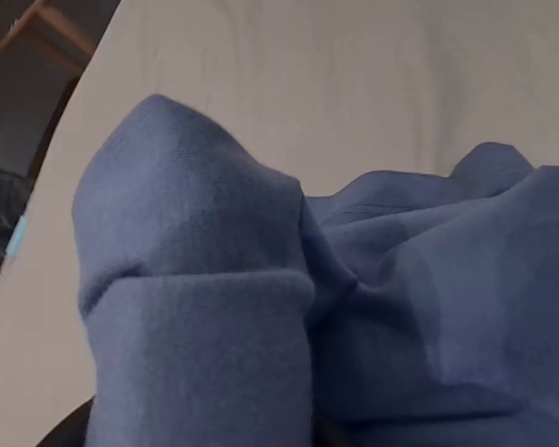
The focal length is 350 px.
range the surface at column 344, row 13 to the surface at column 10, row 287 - 415mm.
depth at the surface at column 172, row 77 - 288mm.
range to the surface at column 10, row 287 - 294mm.
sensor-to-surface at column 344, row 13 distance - 219mm.
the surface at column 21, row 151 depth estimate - 1343mm.
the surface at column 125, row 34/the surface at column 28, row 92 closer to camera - The surface at column 125, row 34.
